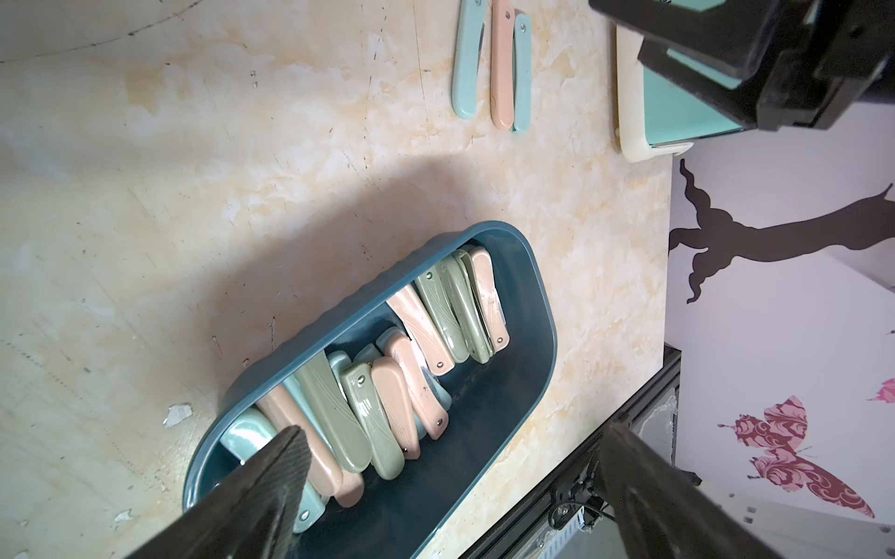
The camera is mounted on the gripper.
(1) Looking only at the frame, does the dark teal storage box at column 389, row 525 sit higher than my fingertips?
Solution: no
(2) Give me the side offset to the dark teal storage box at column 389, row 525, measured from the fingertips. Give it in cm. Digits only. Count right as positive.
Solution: -4.3
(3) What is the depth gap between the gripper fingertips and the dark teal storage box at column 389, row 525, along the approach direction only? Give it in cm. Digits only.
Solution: 6.2
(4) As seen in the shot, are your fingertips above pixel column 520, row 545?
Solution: yes
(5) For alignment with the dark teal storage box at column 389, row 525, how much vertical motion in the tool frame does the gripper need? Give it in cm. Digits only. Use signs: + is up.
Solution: -16.6
